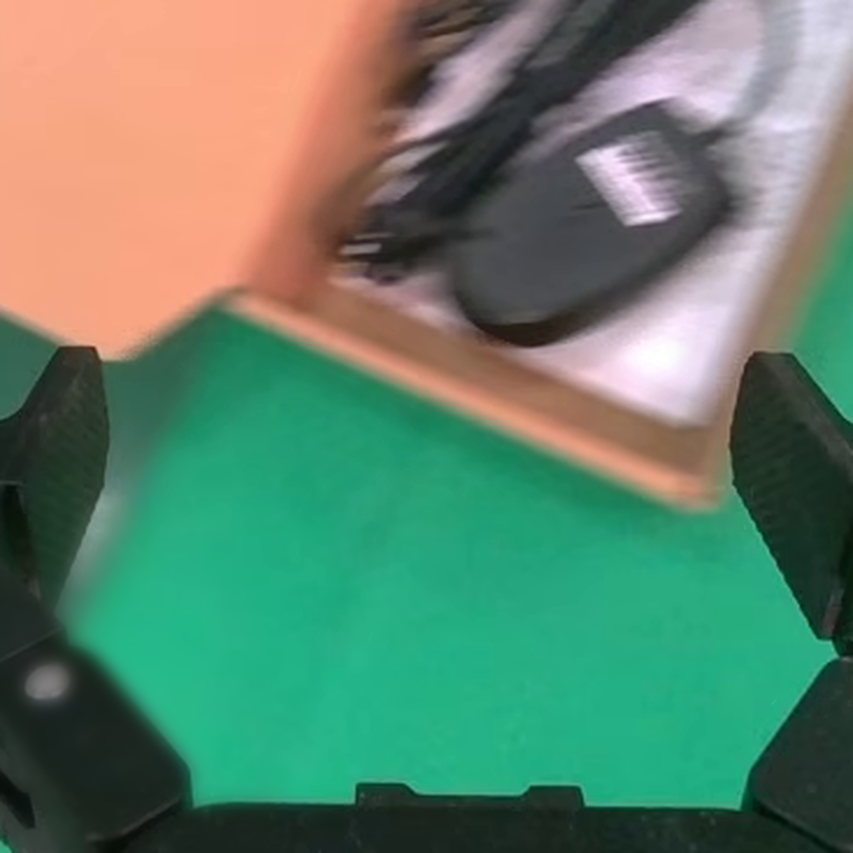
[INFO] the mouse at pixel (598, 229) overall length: 3.9 in
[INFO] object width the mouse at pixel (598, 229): 2.3 in
